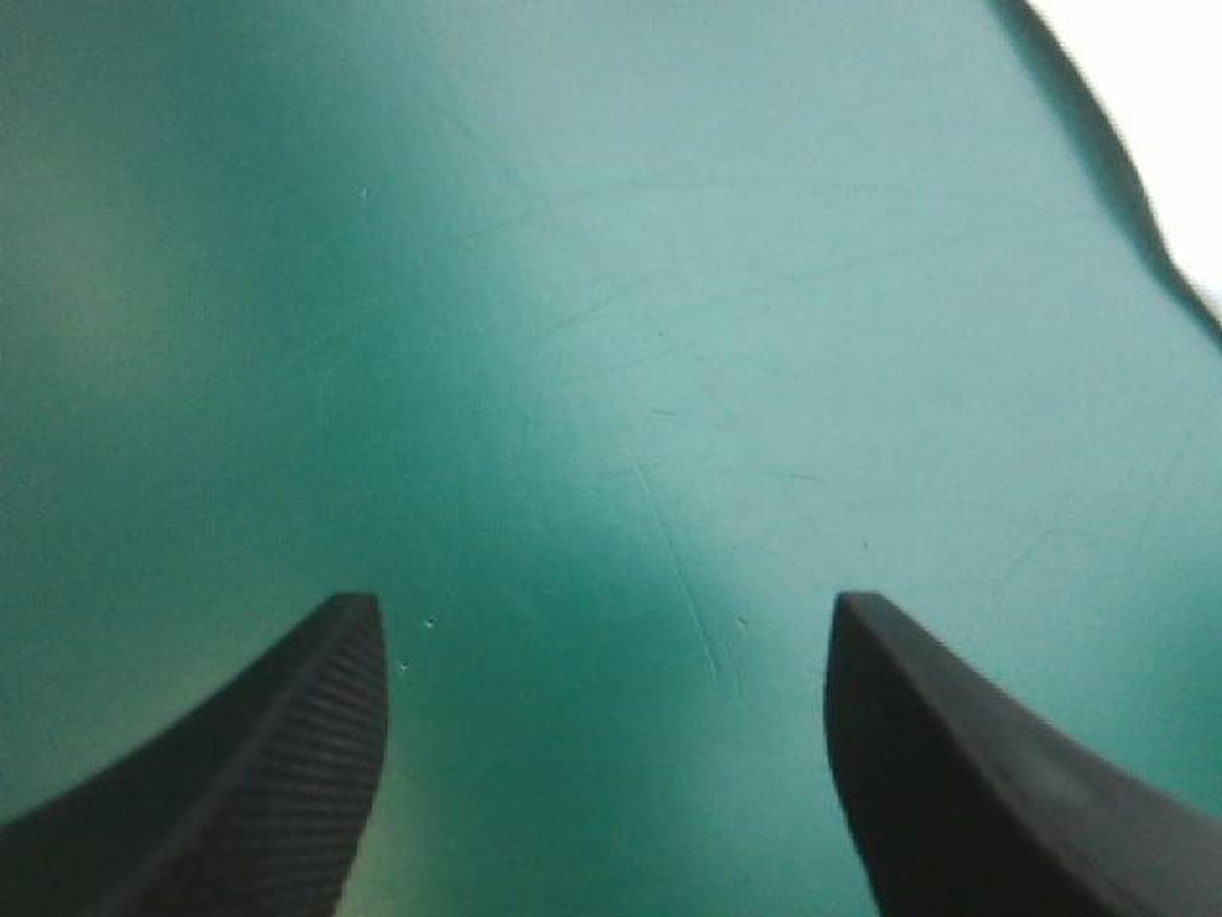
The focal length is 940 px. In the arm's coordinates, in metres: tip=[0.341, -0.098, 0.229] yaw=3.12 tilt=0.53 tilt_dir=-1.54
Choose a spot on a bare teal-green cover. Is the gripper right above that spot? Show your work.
Bare teal-green cover: pixel (480, 287)
Spot straight below the gripper: (628, 607)
Gap right in the image ≈ -0.041 m
Gap up in the image ≈ 0.096 m
Image right, in the arm's axes = (cos(yaw), sin(yaw)) = (cos(3.12), sin(3.12)) = (-1.000, 0.022)
Image up, in the arm's axes = (-sin(yaw), cos(yaw)) = (-0.022, -1.000)
Move = gap right × image right + gap up × image up = -0.041 × (-1.000, 0.022) + 0.096 × (-0.022, -1.000) = (0.039, -0.097) m
Target = tip + move = (0.341, -0.098) + (0.039, -0.097) = (0.380, -0.195) m
Distance to move = √(0.039² + (-0.097)²) = 0.105 m
Lined up (within 0.02 m)? 0.105 ≥ 0.02, so no
